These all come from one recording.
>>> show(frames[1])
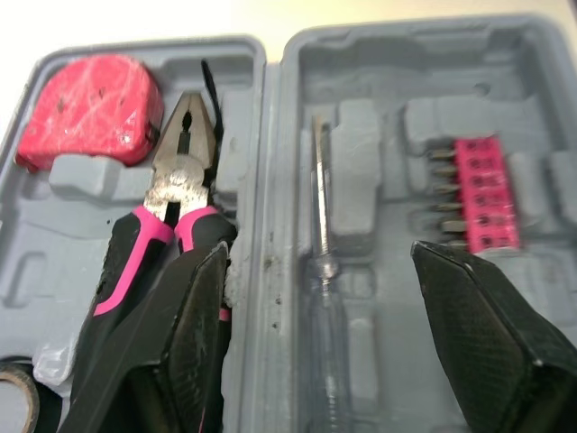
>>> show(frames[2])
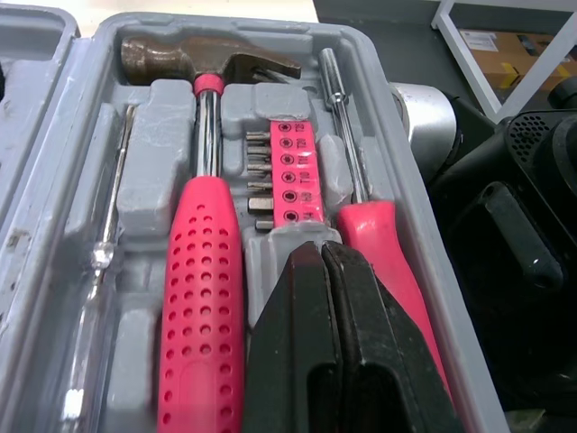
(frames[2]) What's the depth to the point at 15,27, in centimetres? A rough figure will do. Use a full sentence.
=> Seen from the camera, the point at 15,27 lies at a depth of 15 centimetres.
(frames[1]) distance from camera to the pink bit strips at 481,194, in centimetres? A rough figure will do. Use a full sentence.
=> The camera depth at the pink bit strips at 481,194 is 13 centimetres.
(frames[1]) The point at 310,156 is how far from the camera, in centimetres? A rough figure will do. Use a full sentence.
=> The distance from the camera to the point at 310,156 is 15 centimetres.
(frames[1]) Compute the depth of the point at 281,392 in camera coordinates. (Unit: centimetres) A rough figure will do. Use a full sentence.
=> The distance between the lens and the point at 281,392 is 11 centimetres.
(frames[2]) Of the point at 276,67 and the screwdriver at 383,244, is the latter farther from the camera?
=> No.
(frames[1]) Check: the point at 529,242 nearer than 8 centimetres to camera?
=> No.
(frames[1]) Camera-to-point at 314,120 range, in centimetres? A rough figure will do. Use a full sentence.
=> The point at 314,120 has a depth from the camera of 16 centimetres.
